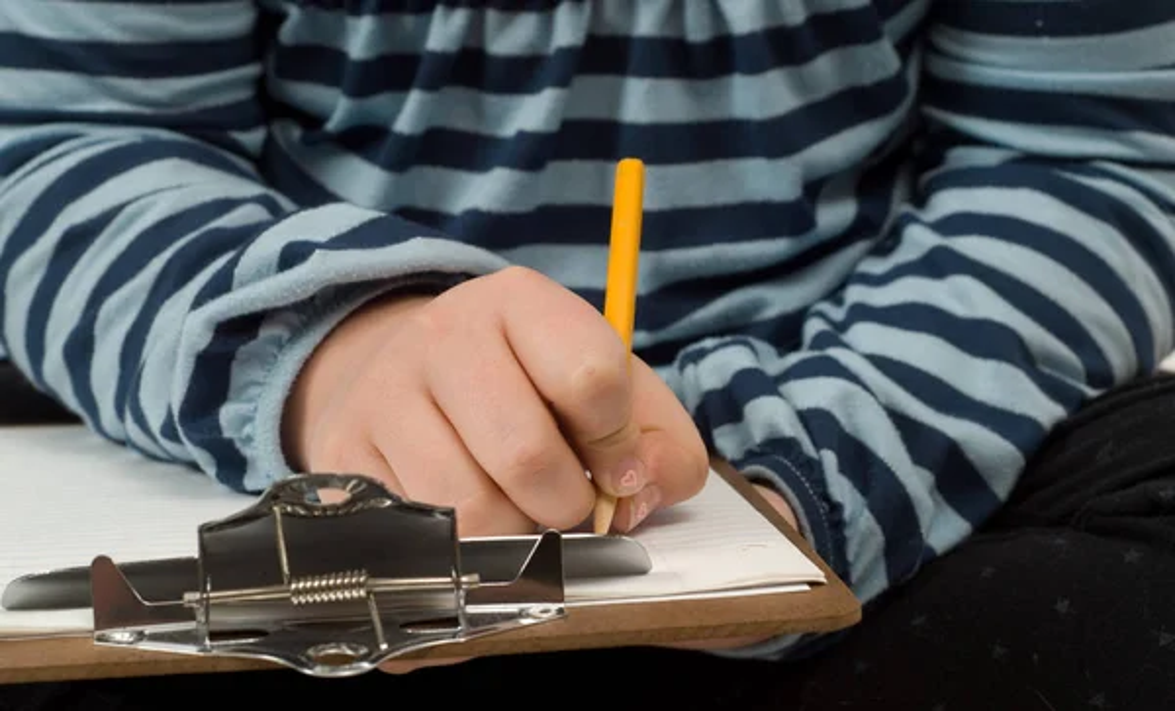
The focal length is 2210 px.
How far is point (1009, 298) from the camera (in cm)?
71.8
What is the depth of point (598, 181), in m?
0.758
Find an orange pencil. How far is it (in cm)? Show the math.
Position in the image: (621, 281)
Opposite edges: (602, 531), (629, 159)
Apparent span = sqrt((629 - 602)^2 + (531 - 159)^2) = 373 px
Actual span ≈ 9.5 cm
Distance = focal length * actual span / apparent span = 2210 * 9.5 / 373 = 56.3 cm
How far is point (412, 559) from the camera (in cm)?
50.3
